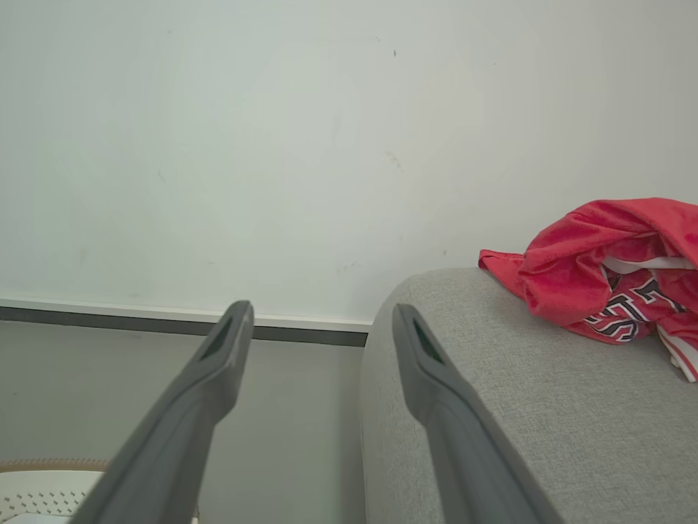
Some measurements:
(1) the depth at the clothing near (625, 247)? Report lengths in inches. Use a full sentence.
Solution: The camera's distance to the clothing near (625, 247) comes out to 11.7 in.
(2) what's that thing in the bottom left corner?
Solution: a white basket with small holes
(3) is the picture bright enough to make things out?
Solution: yeah, it's lit evenly enough to see everything, though the colours look a bit flat.
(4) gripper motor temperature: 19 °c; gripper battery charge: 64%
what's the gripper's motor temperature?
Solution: the gripper's motor temperature is 19 °c.
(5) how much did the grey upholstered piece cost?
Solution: can't tell the price from a photo.
